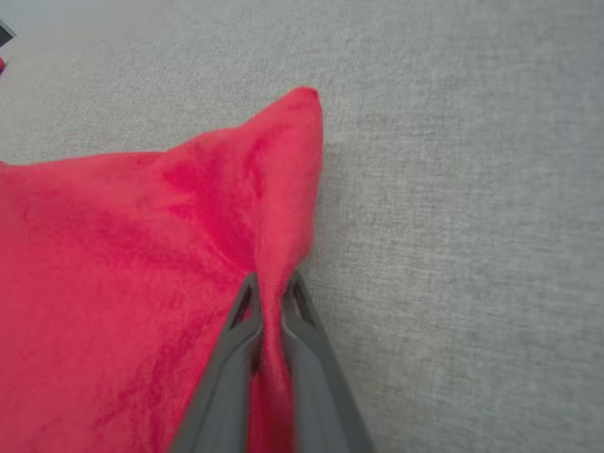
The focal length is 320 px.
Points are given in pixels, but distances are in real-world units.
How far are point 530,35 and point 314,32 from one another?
101 millimetres

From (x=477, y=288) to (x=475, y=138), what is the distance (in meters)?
0.056

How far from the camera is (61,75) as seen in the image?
0.253 m

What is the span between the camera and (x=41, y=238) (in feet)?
0.423

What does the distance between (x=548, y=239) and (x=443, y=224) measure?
29 mm

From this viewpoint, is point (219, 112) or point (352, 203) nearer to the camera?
point (352, 203)

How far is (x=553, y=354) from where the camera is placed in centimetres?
9.1

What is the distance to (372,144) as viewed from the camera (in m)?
0.131

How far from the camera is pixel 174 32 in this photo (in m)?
0.225

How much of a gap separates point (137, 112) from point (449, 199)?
18.0 cm

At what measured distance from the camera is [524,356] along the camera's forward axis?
92 millimetres

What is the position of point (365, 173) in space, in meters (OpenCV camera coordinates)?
(0.024, -0.021, 0.127)

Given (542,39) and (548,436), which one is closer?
(548,436)

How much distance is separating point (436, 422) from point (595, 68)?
0.452 ft

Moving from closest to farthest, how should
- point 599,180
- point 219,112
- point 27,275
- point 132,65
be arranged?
point 599,180 < point 27,275 < point 219,112 < point 132,65

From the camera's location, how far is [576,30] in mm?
134

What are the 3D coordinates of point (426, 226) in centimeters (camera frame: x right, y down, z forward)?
(4.2, 0.0, 11.2)

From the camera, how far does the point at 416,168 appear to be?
122 millimetres

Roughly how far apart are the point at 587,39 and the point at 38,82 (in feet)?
1.263

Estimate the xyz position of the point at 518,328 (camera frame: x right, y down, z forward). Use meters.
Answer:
(0.061, 0.029, 0.095)

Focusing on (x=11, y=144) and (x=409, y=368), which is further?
(x=11, y=144)

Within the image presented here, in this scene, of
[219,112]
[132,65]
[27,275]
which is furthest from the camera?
[132,65]

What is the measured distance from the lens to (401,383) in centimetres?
9.7
